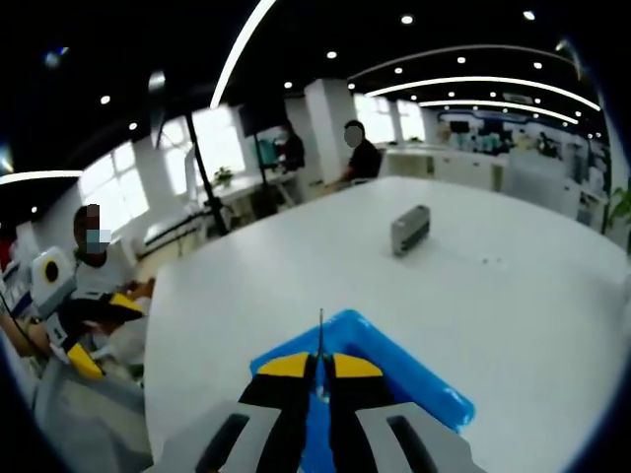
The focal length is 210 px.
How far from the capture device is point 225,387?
0.197 meters

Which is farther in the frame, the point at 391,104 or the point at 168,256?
the point at 391,104

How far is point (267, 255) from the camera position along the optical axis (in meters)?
0.491

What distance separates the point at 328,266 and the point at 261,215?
2380 mm

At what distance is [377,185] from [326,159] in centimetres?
316.8

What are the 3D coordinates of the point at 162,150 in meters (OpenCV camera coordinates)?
(-2.875, -1.854, 2.678)

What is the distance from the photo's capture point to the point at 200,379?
20.6 cm

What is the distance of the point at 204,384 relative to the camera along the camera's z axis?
200 mm

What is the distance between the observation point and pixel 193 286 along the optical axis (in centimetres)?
42.7

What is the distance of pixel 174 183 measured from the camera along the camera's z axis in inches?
118.84

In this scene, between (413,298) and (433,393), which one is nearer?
(433,393)

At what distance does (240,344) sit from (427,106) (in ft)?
24.056

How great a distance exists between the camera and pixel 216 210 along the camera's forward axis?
816 millimetres

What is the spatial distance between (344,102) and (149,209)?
415.7 centimetres

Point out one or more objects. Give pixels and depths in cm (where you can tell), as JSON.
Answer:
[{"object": "tweezers", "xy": [320, 340]}, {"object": "container", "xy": [404, 385], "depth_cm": 15.7}]

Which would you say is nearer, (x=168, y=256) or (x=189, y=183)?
(x=189, y=183)

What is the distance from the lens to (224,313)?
0.326 m

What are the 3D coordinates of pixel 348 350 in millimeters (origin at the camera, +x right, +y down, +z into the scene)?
(35, 116, 222)
